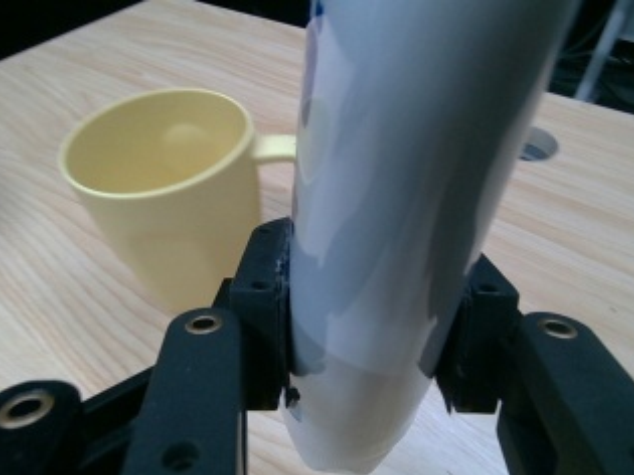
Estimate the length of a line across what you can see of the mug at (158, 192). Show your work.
Real span: about 9.4 cm
Edge pixels: (119, 254), (220, 94)
Apparent span = sqrt((220 - 119)^2 + (254 - 94)^2) = 189 px
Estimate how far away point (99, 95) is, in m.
0.433
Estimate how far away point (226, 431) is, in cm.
5.1
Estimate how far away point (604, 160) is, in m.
0.328
